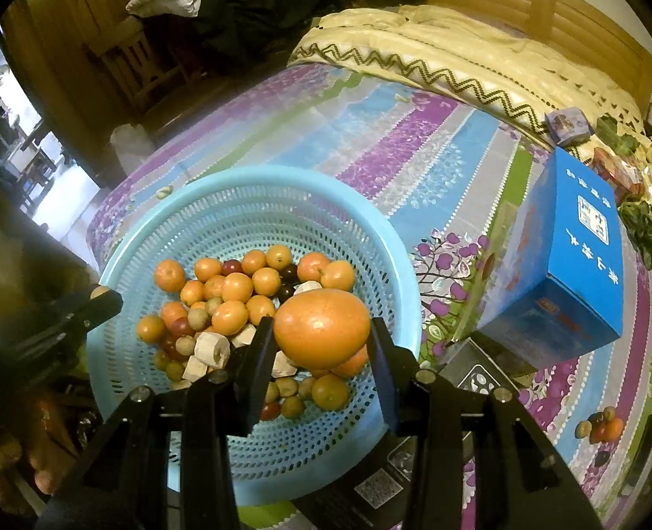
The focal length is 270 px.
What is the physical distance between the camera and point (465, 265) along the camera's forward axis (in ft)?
1.029

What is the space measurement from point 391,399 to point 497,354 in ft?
0.584

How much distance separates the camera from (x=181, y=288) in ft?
1.003

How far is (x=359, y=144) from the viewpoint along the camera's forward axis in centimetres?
44.9

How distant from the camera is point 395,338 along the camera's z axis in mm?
190

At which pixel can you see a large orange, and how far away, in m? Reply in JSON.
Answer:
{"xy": [322, 327], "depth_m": 0.104}

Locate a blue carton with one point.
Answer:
(583, 247)

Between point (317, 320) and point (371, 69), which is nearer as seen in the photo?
point (317, 320)

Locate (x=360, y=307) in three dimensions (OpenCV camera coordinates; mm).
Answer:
(15, 19, 115)

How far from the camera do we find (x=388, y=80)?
567mm

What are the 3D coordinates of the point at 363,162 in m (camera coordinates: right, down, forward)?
(0.064, -0.173, 0.426)

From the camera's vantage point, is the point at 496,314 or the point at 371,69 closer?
the point at 496,314

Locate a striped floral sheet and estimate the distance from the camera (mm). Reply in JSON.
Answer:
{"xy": [409, 160], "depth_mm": 418}

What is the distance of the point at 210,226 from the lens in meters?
0.327

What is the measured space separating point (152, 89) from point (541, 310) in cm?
149.0

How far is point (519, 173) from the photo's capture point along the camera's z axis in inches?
15.08

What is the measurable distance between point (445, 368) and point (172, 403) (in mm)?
178

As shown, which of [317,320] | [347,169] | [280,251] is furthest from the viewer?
[347,169]

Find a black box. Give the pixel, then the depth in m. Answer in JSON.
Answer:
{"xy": [366, 486], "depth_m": 0.137}

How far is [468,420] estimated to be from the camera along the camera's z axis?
6.4cm

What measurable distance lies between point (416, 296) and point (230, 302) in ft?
0.611
